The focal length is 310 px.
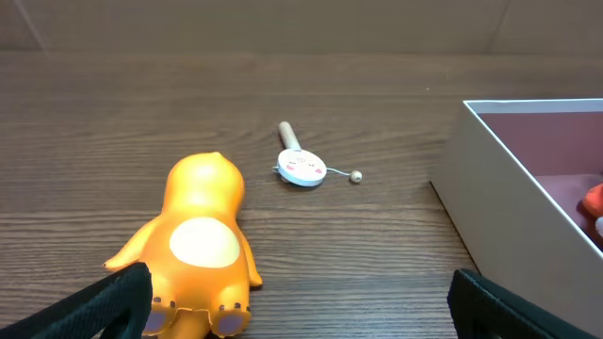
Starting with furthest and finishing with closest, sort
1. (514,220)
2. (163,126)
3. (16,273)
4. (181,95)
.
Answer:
(181,95) → (163,126) → (16,273) → (514,220)

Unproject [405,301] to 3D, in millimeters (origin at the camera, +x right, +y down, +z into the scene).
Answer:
(73, 94, 218)

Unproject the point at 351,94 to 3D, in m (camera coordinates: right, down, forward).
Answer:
(0.070, -0.109, 0.440)

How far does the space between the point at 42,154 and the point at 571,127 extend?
52.9 cm

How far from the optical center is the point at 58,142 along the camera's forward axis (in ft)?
1.132

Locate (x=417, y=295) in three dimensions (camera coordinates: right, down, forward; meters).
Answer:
(0.083, 0.091, 0.222)

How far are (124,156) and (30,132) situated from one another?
136mm

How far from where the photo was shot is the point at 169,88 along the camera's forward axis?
44.2 centimetres

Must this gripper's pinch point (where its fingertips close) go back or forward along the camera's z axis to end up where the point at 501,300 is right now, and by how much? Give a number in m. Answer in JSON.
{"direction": "back", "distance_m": 0.023}

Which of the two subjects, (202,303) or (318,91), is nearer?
(202,303)

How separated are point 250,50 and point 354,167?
34.1 cm

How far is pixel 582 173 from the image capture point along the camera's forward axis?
1.040 feet

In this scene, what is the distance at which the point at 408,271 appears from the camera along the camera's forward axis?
9.28 inches

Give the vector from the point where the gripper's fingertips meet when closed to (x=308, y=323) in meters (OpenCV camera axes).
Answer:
(0.004, 0.070, 0.110)

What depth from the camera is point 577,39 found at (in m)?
0.555

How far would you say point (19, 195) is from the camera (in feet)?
0.936

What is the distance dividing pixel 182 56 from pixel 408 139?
15.84 inches

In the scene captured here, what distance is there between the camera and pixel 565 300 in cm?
15.8

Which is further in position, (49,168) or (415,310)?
(49,168)

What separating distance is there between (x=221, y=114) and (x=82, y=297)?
34.5 centimetres

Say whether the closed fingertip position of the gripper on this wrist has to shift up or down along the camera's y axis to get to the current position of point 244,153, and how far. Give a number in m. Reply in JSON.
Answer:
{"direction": "up", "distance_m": 0.053}

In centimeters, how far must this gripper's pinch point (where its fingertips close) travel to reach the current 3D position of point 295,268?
14.7

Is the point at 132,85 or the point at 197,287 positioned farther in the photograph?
the point at 132,85

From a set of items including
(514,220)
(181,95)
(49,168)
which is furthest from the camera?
(181,95)

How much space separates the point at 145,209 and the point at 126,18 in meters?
0.399

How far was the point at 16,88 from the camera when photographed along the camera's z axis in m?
0.435

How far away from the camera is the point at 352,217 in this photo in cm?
27.5
